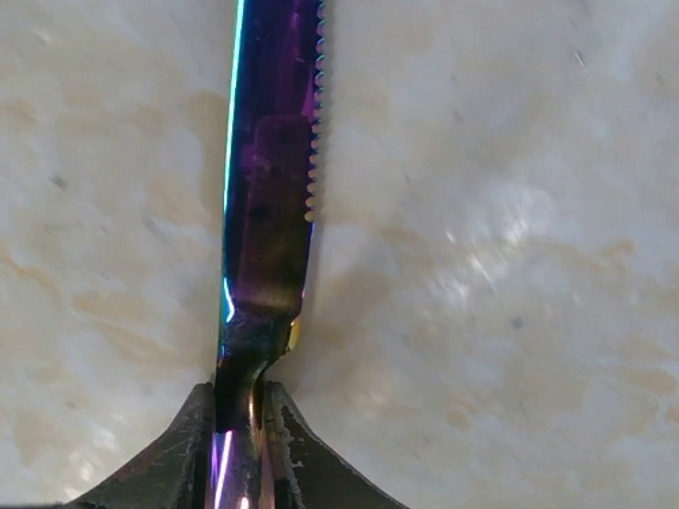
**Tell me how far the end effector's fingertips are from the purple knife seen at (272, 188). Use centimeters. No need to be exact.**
6

